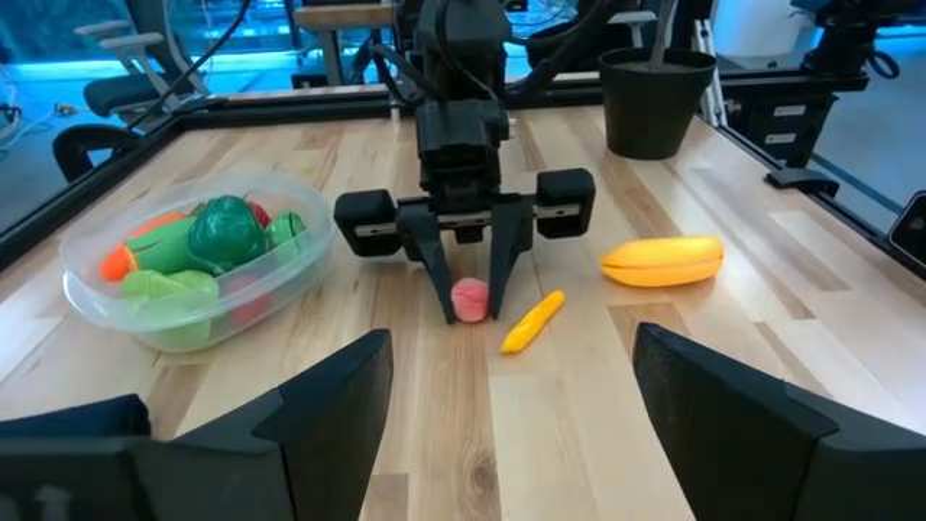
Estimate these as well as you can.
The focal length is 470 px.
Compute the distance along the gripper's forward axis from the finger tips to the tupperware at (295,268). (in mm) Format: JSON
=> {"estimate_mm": 198}
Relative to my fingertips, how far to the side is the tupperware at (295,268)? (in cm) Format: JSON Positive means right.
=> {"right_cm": -12.6}
